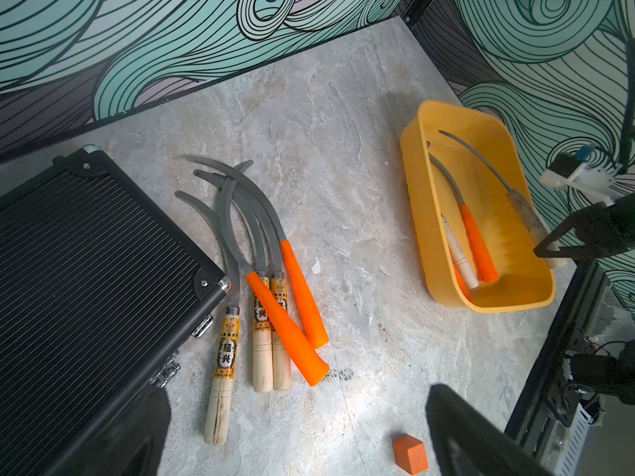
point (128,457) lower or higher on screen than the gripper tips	Lower.
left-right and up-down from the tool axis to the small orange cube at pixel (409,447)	149 millimetres right / 297 millimetres down.
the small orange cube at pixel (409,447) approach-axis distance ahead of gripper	138 millimetres.
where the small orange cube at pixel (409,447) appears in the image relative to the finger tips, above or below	Below.
